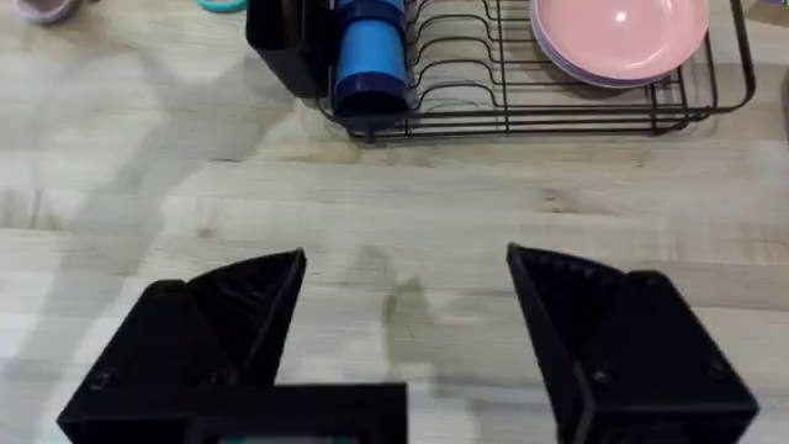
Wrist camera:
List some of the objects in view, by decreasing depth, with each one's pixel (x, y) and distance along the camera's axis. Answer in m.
- black wire dish rack: [474, 67]; 0.523 m
- pink bowl: [625, 40]; 0.486 m
- black utensil holder: [294, 38]; 0.435 m
- blue cup: [371, 79]; 0.422 m

